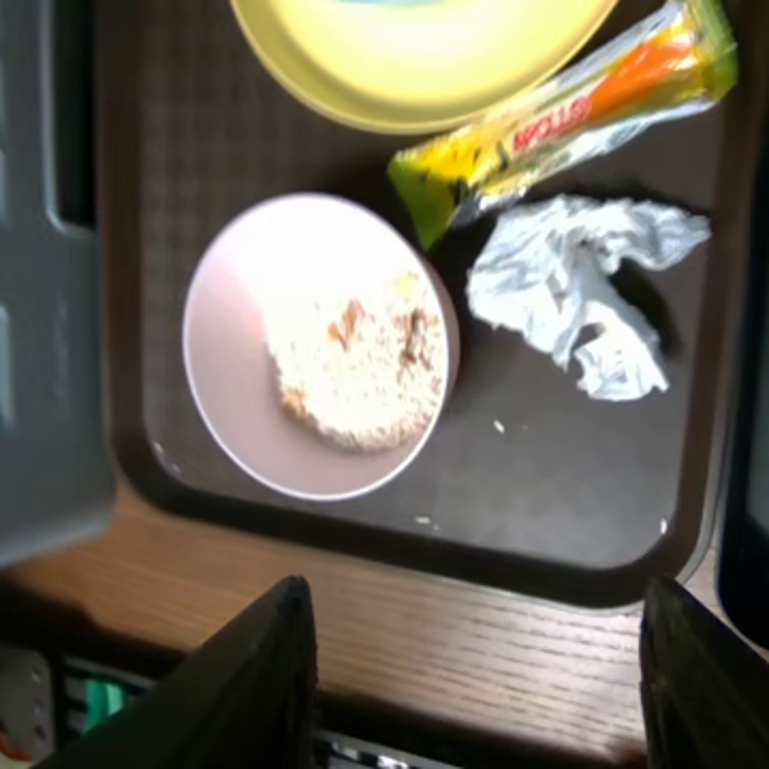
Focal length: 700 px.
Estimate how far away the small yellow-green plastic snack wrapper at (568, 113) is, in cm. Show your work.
Real size ≈ 13.4 cm
Edge pixels: (402, 196), (729, 34)
Size in the image = √((729 - 402)² + (196 - 34)²) = 365 px
Distance from the camera = focal length · real size / size in the image = 700 · 13.4 / 365 = 25.7 cm
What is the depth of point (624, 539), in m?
0.287
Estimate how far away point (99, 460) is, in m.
0.372
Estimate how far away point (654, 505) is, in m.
0.281
